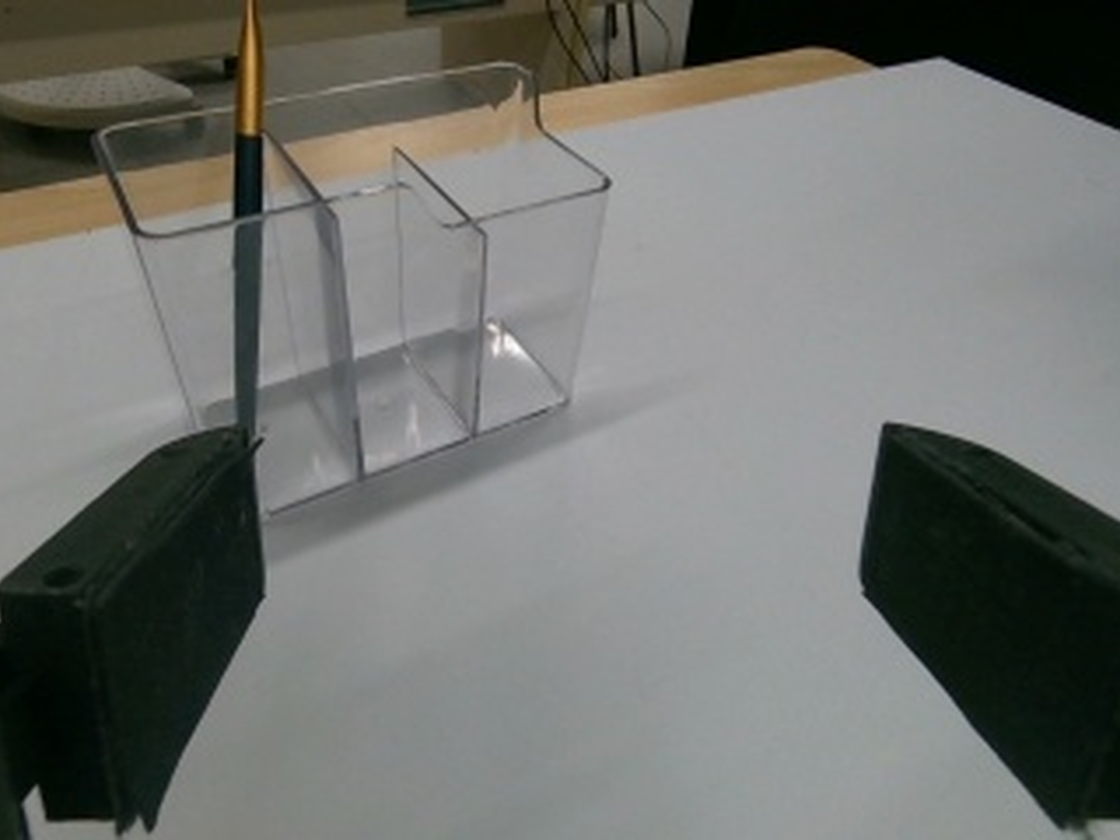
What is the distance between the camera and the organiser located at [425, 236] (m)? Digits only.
0.193
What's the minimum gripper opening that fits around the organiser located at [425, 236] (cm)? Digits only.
12.7
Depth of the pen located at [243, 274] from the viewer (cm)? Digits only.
17.6
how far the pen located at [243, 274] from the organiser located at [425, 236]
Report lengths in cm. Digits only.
4.6
